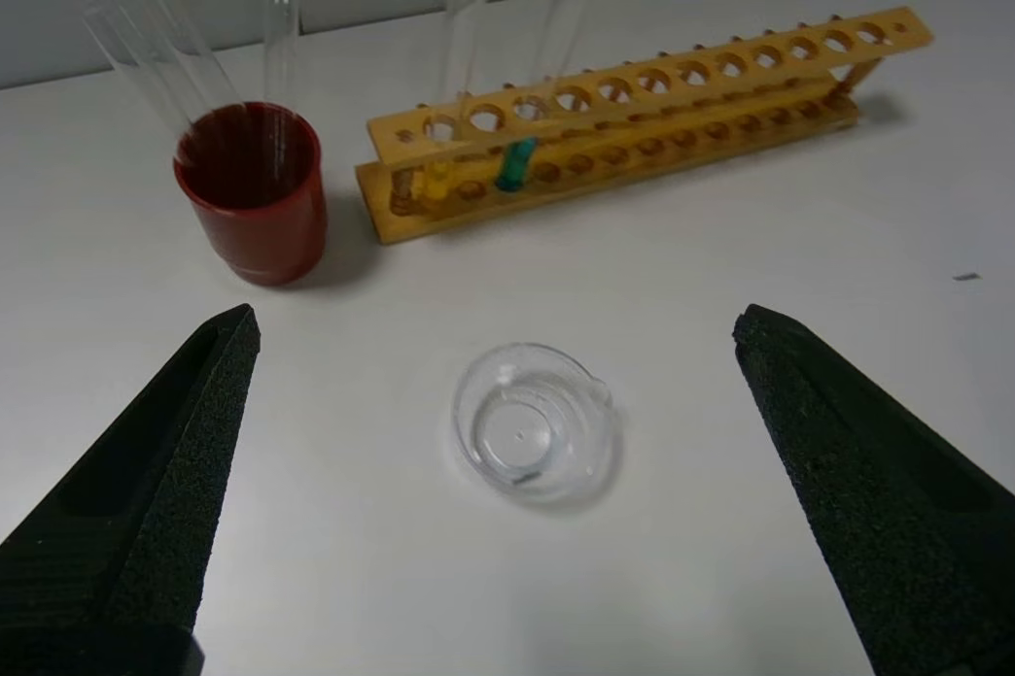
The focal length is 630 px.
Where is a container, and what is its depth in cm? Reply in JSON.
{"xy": [535, 435], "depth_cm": 39.2}
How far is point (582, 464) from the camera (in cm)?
38.9
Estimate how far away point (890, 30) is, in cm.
44.5
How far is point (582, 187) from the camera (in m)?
0.46
